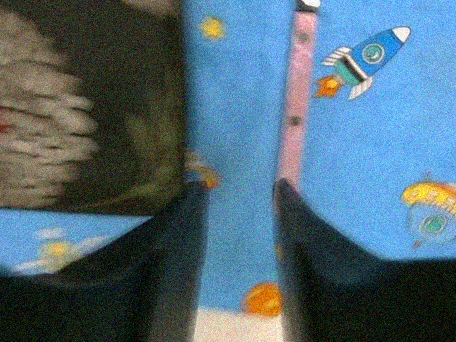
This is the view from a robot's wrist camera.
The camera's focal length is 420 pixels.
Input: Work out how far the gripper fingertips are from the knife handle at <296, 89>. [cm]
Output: From the end effector fingertips to the knife handle at <296, 89> it is 9.9 centimeters.
